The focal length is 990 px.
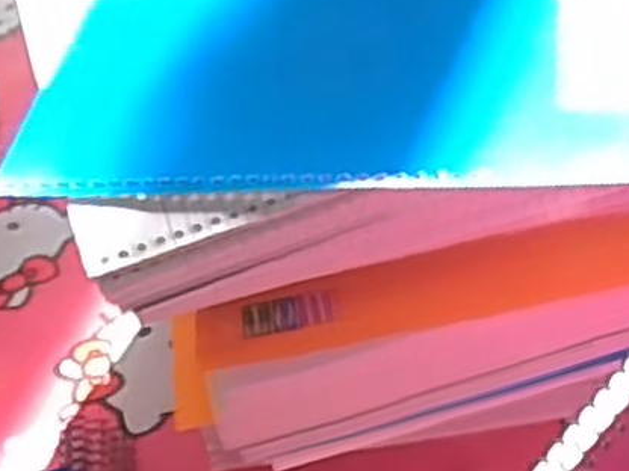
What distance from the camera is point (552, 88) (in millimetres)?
357

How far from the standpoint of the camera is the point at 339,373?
39.5 centimetres

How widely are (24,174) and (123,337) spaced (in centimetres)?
19.7

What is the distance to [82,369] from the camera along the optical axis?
54.9 cm

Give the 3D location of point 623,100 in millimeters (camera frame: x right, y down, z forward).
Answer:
(108, -47, 343)

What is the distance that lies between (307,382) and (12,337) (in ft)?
0.78

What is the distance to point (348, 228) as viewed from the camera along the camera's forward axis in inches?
13.86

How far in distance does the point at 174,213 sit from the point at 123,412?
0.666 ft

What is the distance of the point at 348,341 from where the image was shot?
392 mm

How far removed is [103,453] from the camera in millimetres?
478

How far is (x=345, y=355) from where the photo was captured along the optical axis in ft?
1.29

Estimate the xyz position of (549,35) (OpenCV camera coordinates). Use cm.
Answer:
(8.9, -7.5, 37.9)

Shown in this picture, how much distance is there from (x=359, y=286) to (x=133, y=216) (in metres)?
0.09

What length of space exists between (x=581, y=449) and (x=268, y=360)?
181mm

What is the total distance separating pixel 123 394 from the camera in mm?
530

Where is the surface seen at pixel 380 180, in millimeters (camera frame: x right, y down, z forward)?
(22, -18, 333)

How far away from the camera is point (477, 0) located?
0.40m
